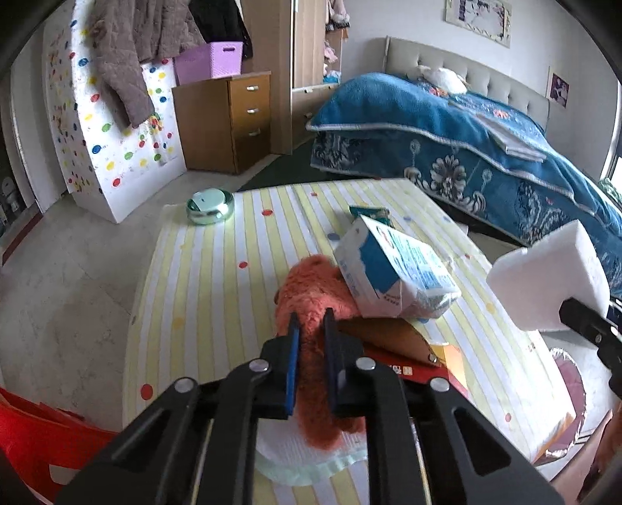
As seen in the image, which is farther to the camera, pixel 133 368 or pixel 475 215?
pixel 475 215

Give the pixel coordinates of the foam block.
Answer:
(552, 272)

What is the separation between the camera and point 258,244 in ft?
0.883

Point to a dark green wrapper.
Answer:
[369, 212]

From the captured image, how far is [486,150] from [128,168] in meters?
1.459

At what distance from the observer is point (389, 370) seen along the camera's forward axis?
71 mm

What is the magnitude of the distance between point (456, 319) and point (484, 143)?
0.394 meters

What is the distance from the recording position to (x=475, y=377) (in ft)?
0.521

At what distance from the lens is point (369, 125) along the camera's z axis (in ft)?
1.306

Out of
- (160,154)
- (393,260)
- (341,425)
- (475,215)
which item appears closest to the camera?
(341,425)

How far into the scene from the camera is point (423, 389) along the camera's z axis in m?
0.064

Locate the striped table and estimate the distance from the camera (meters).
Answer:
(202, 291), 0.219 meters

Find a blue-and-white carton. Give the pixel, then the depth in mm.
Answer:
(393, 272), 135 mm

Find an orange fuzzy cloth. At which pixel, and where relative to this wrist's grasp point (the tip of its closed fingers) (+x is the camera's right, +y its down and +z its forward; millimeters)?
(315, 284), offset (4, -20, 29)

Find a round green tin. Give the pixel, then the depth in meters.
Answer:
(210, 206), 0.285 meters

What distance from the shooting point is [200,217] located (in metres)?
0.283

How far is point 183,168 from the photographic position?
4.298 feet

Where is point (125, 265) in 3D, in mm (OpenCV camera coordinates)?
(-788, 13, 799)

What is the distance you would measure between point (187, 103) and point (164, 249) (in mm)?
1262

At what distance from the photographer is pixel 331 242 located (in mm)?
274

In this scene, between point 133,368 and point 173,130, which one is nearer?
point 133,368

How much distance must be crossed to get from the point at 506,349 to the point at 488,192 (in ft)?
1.369

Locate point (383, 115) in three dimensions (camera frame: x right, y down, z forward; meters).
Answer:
(0.140, -0.281, 0.379)
